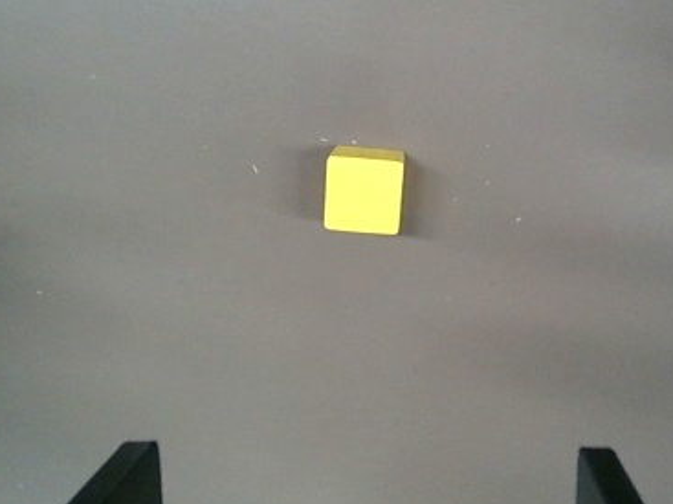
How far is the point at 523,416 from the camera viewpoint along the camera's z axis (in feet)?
1.81

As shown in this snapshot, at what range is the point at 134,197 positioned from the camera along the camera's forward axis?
0.54 metres

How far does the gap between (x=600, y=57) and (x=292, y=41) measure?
21.3 cm

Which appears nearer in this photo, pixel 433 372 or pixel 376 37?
pixel 376 37

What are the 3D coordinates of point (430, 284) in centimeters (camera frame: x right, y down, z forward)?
(7.1, 2.4, 52.9)

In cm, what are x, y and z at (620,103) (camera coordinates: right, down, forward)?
(19.9, -10.4, 47.2)

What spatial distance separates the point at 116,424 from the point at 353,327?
8.19 inches

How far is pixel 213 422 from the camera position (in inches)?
23.01

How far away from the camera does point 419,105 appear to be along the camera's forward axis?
490 millimetres

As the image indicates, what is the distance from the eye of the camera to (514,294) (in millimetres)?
523

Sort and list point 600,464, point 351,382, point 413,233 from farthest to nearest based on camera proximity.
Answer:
point 351,382
point 413,233
point 600,464

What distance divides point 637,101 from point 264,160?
0.876ft

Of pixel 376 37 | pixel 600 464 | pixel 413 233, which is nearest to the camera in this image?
pixel 600 464

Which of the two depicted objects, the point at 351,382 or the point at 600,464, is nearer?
the point at 600,464

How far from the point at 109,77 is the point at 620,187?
372 millimetres

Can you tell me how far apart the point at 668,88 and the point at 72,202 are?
436 millimetres

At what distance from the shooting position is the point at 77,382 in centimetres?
58.8

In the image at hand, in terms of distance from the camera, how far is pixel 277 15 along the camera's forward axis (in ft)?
1.59

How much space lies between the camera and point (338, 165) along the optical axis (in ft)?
1.51

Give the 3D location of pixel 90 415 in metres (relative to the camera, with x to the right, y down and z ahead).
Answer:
(-0.192, 0.128, 0.595)

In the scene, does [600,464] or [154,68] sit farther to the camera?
[154,68]

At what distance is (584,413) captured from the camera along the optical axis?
54.5cm

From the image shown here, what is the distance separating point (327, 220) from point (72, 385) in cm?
26.2
